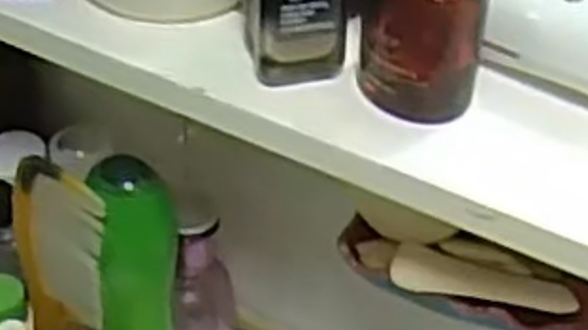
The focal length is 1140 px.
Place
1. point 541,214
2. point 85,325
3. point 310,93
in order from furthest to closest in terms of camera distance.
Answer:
point 85,325 → point 310,93 → point 541,214

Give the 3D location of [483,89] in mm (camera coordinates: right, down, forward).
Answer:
(72, -29, 429)

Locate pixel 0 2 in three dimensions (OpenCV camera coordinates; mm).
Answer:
(-117, -65, 463)

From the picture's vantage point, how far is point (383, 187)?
0.407m

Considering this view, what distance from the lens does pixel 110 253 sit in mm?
534

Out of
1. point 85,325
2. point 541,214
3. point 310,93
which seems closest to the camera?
point 541,214

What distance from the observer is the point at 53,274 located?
1.842 ft

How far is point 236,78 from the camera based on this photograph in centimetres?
43.1

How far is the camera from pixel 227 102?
0.423m

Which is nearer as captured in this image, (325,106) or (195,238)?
(325,106)

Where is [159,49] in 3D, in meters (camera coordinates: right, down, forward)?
(-0.051, -0.044, 0.436)

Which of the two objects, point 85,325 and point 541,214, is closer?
point 541,214

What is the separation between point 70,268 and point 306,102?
0.597 feet

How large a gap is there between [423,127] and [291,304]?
303 millimetres

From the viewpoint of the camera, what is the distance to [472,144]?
410mm

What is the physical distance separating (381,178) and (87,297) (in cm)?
21.3

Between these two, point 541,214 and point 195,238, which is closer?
point 541,214

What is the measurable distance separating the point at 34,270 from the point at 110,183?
0.079m

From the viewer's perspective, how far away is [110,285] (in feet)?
1.818

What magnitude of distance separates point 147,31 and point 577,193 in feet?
0.571

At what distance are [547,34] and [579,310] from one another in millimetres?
129

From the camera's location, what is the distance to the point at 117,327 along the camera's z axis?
57.3 cm

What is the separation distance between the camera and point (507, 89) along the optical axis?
42.9cm
